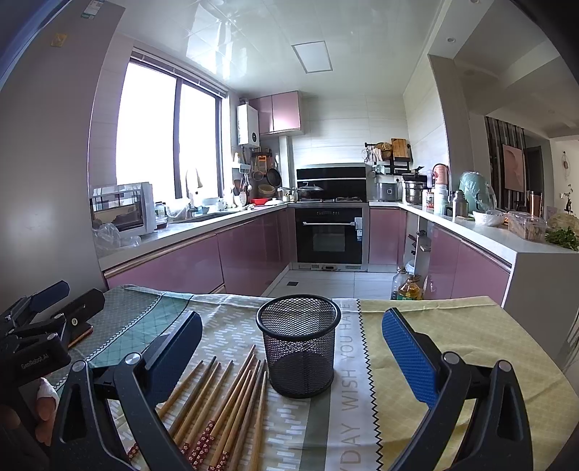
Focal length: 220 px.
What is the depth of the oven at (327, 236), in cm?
245.0
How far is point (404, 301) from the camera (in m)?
0.389
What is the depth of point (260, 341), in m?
0.326
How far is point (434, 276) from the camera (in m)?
1.135
